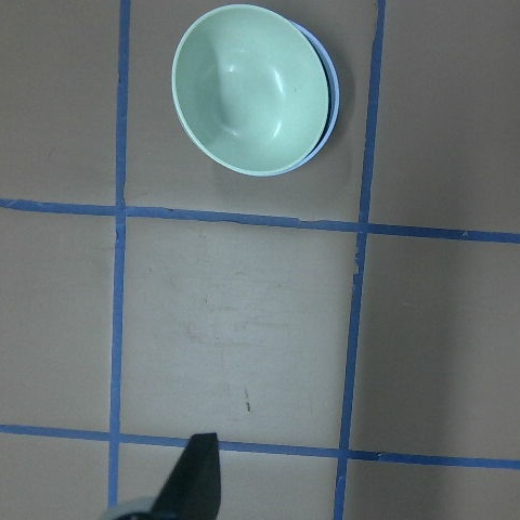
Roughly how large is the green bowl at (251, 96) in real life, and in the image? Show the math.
True size ≈ 13.9 cm
Edge pixels: (188, 28), (310, 149)
Size in pixels = sqrt((310 - 188)^2 + (149 - 28)^2) = 172 px
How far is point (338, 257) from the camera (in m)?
0.506
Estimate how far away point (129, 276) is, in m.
0.509
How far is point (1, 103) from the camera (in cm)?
48.8
